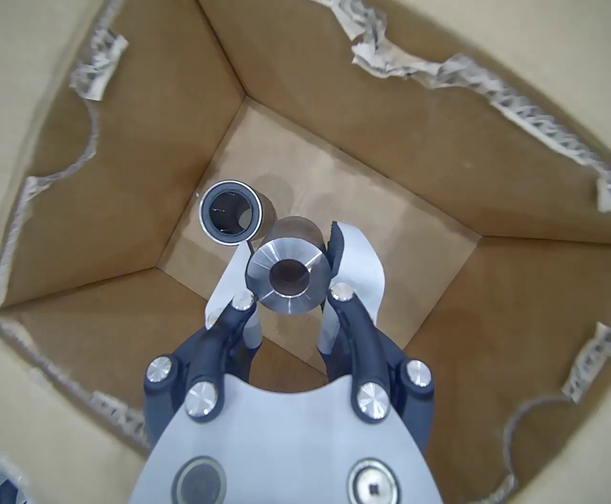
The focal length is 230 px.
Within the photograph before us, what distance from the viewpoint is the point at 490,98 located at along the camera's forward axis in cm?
8.3

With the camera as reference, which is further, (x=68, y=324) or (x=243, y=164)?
(x=243, y=164)

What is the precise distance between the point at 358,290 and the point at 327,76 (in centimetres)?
12.7

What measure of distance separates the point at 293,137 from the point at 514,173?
186 millimetres

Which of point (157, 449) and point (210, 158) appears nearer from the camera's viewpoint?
point (157, 449)

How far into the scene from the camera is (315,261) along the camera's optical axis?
92 millimetres

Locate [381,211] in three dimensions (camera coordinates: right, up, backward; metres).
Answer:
(0.087, 0.032, -0.230)

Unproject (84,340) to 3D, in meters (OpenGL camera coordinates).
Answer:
(-0.134, -0.062, -0.137)

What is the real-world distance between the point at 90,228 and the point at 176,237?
0.102 m

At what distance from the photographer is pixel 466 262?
0.736 feet

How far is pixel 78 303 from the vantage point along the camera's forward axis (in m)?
0.158

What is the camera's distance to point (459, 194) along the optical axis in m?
0.171

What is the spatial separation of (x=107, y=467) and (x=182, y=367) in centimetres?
10.6

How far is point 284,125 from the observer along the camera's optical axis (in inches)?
9.19

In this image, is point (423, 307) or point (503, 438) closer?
point (503, 438)

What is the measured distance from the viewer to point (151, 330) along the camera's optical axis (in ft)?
0.583

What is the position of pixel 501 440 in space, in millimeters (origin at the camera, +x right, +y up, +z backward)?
(118, -111, -111)

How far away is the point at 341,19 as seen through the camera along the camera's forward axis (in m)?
0.088

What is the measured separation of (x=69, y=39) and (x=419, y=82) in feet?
0.531

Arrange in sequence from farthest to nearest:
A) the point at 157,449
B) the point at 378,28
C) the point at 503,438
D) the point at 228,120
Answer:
the point at 228,120 > the point at 503,438 > the point at 378,28 > the point at 157,449

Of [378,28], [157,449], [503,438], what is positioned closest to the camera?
[157,449]

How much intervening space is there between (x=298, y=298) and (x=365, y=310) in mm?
28

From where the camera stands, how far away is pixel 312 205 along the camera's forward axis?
237 mm
